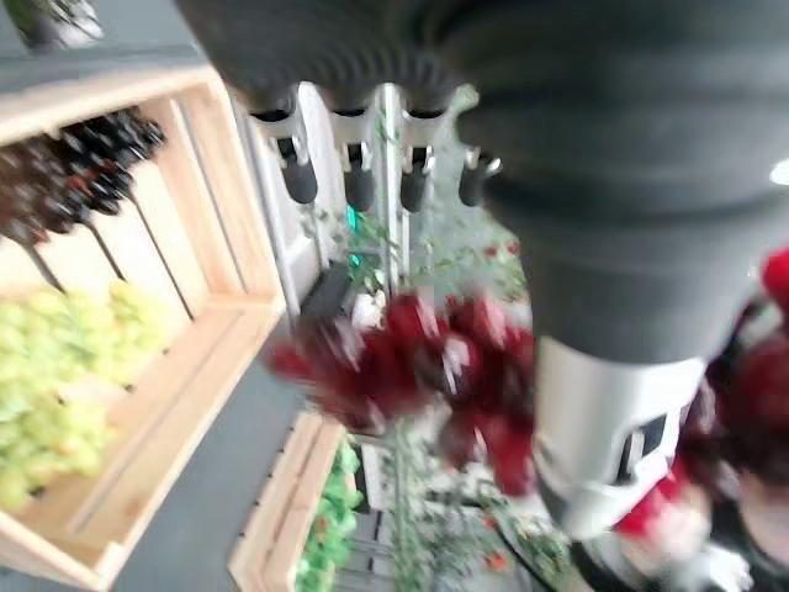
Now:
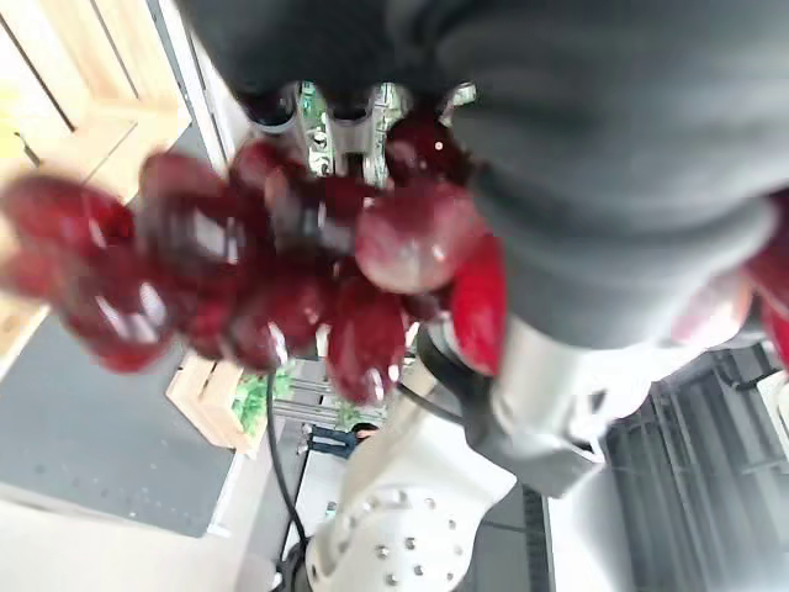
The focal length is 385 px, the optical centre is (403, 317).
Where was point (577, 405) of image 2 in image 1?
on the gripper
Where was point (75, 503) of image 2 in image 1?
out of view
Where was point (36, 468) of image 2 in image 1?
out of view
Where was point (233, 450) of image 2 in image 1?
out of view
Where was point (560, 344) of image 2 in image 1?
on the gripper
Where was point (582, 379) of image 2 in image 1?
on the gripper
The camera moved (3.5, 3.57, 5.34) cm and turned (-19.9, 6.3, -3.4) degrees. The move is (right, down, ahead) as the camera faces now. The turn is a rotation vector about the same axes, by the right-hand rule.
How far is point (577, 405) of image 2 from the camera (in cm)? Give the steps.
In image 1: it moves with the camera, so can't triangulate
Depth by eye: about 9.0 cm
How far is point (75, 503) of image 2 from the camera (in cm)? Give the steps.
In image 1: out of view, so can't triangulate
Depth by eye: about 55.9 cm
